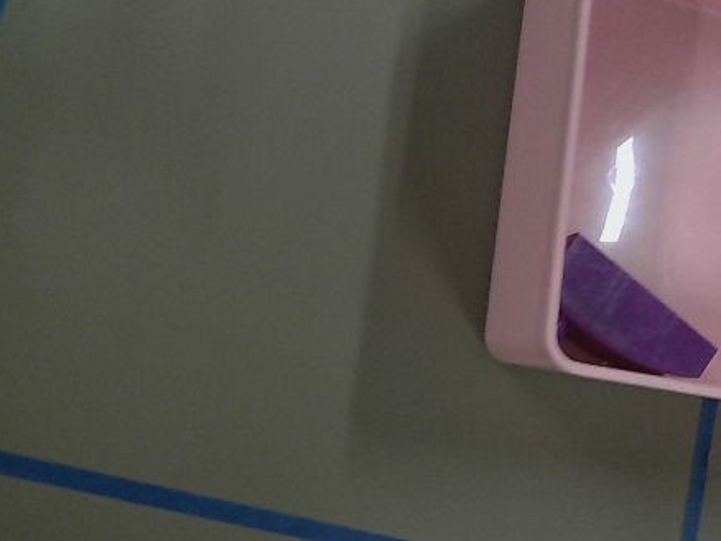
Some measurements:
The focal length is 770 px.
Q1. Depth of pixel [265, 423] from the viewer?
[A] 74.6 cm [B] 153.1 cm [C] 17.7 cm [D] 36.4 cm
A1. [D]

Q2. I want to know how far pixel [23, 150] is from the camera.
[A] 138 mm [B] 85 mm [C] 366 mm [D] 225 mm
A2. [C]

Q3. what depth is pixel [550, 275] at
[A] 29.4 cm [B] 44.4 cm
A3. [A]

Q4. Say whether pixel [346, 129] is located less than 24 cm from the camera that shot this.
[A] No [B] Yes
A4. [A]

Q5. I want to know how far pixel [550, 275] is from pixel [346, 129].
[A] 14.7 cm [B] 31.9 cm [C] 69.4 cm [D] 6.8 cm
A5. [A]

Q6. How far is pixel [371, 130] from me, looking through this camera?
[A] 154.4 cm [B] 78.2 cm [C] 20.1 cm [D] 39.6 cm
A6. [D]

